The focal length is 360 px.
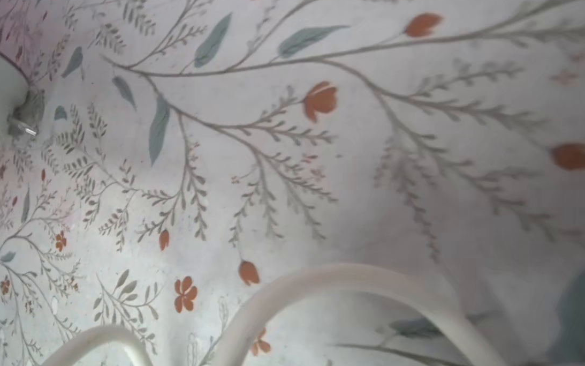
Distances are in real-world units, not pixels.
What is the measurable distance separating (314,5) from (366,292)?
0.385 ft

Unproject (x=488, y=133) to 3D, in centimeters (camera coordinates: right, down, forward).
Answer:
(6.0, -1.4, 13.1)

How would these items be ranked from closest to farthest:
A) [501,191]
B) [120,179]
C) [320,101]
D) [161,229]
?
[501,191] < [320,101] < [161,229] < [120,179]

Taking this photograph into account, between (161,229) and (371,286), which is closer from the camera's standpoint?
(371,286)

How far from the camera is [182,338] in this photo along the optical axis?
6.57 inches

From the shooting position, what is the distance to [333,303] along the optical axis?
0.458 ft

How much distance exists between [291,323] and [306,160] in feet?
0.21

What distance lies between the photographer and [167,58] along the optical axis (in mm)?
213

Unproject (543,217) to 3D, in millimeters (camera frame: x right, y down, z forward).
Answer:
(69, 10, 120)

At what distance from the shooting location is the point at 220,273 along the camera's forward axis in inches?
6.49

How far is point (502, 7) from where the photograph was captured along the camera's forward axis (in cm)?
13.8

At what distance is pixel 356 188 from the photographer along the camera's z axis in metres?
0.15

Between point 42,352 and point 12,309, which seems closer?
point 42,352

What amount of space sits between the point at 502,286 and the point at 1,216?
368mm

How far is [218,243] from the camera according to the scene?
169 mm

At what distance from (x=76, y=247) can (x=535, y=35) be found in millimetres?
252

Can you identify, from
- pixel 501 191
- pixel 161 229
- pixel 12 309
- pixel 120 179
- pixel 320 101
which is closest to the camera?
pixel 501 191

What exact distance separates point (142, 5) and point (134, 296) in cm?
17.9

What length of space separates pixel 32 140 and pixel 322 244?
0.28 meters

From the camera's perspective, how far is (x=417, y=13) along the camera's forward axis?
0.15 metres

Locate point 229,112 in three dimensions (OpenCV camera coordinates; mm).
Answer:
(-33, -33, 182)

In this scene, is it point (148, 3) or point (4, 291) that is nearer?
point (148, 3)

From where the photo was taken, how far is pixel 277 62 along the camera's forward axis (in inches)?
6.88
